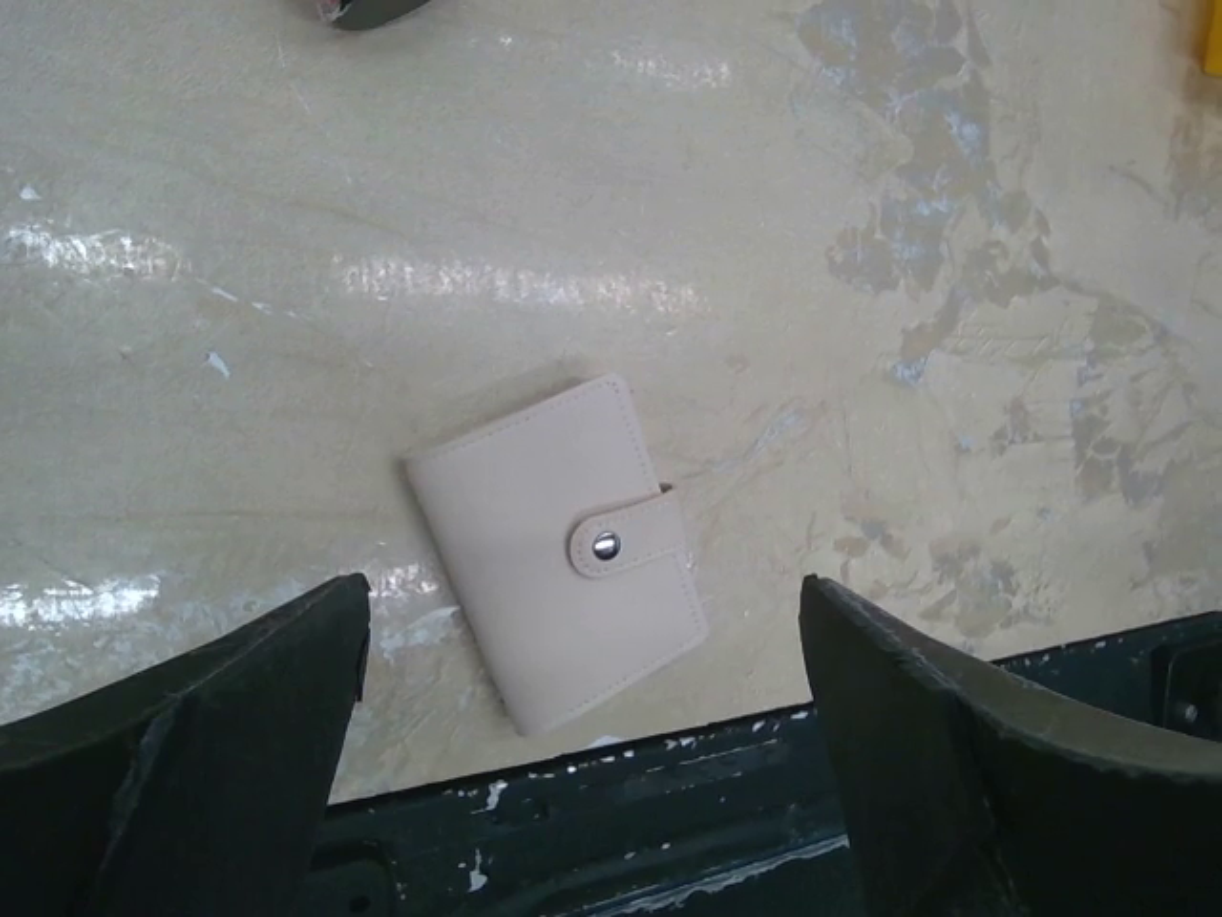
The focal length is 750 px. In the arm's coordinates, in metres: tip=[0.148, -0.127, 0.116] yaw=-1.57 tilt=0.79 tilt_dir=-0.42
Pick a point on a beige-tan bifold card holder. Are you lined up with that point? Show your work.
Beige-tan bifold card holder: at (558, 530)
Where the gripper would land if lowered straight down: (480, 507)
Error right in the image ≈ 0.024 m
Error up in the image ≈ -0.009 m
Image right, in the arm's axes = (cos(yaw), sin(yaw)) = (cos(-1.57), sin(-1.57)) = (0.001, -1.000)
Image up, in the arm's axes = (-sin(yaw), cos(yaw)) = (1.000, 0.001)
Move = error right * image right + error up * image up = 0.024 * (0.001, -1.000) + (-0.009) * (1.000, 0.001) = (-0.009, -0.024) m
New position = tip + move = (0.148, -0.127) + (-0.009, -0.024) = (0.139, -0.151) m
Length of the move = sqrt((-0.009)^2 + (-0.024)^2) = 0.026 m
Lined up (within 0.02 m)? 0.026 >= 0.02, so no
